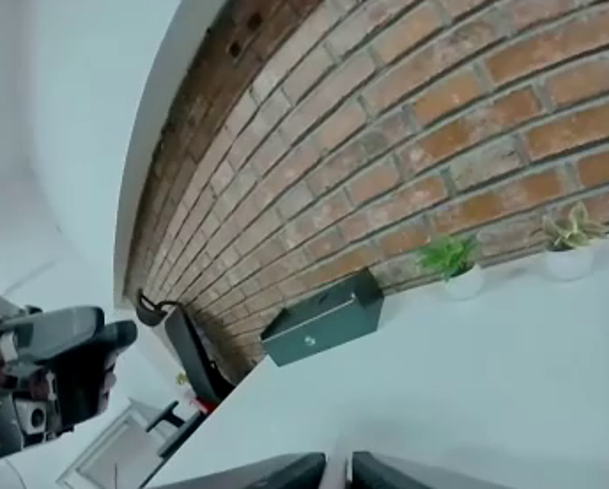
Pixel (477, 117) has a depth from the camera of 36.1 centimeters.
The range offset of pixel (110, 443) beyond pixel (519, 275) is 109.4 centimeters.
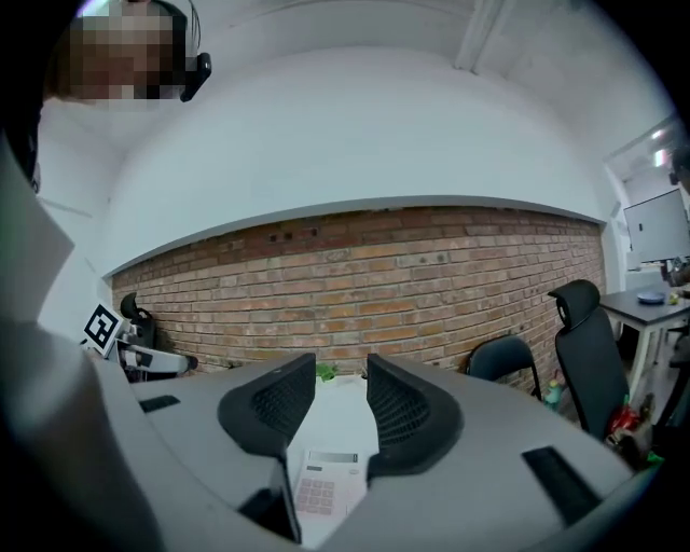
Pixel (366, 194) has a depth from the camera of 56.4 centimeters.
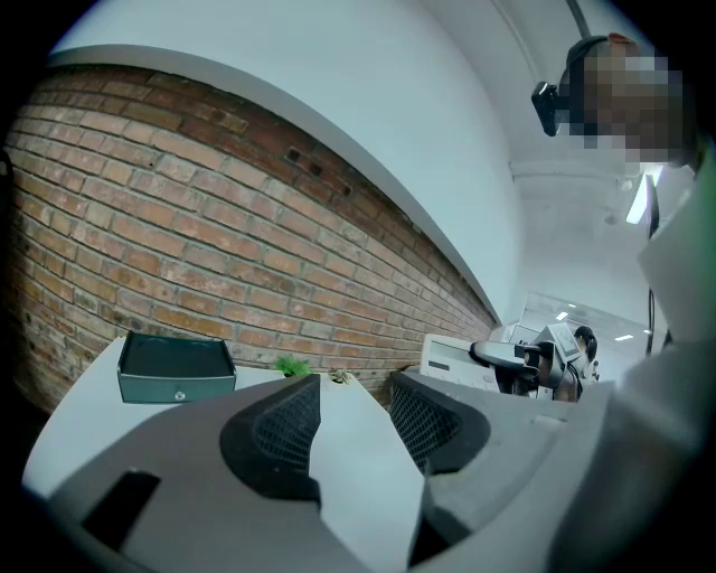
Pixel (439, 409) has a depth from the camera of 6.6 centimeters.
